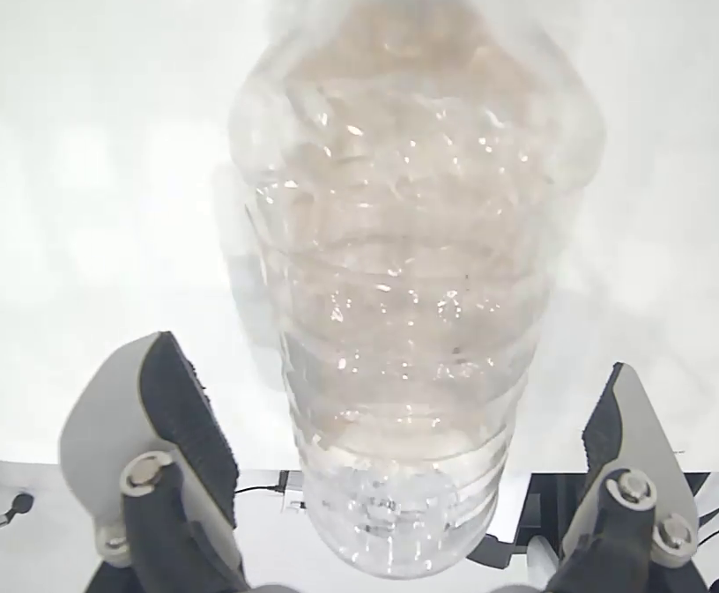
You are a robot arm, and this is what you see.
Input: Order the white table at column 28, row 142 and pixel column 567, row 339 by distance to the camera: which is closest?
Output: The white table at column 28, row 142.
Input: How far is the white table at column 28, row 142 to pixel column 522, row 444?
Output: 8.1 in.
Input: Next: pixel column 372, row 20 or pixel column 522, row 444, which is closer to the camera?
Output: Pixel column 372, row 20.
